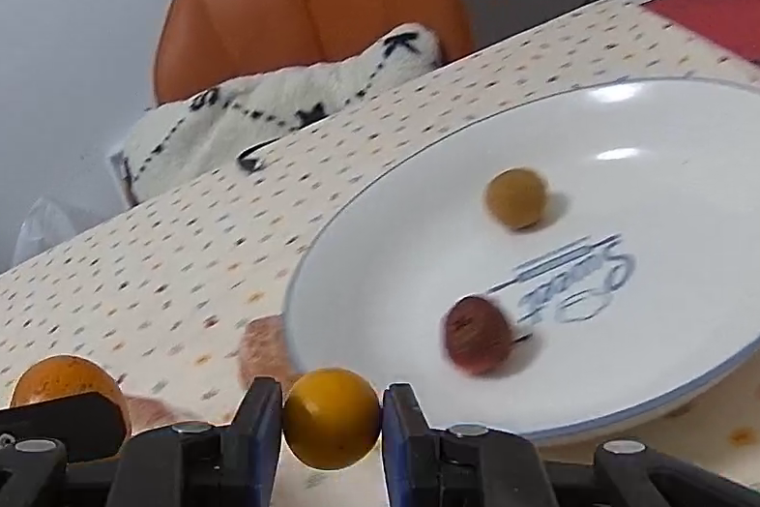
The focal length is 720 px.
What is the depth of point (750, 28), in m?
0.384
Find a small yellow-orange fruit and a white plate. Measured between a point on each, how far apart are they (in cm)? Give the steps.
Small yellow-orange fruit: at (332, 416), depth ≈ 13.0 cm
White plate: at (750, 157), depth ≈ 23.6 cm
Gap in the image plane ≈ 16.5 cm
Depth gap = 23.6 − 13.0 = 10.6 cm
Distance = √(gap in the image plane² + depth gap²) = √(16.5² + 10.6²) = 19.6 cm
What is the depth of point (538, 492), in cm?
7.9
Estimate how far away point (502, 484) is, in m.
0.083
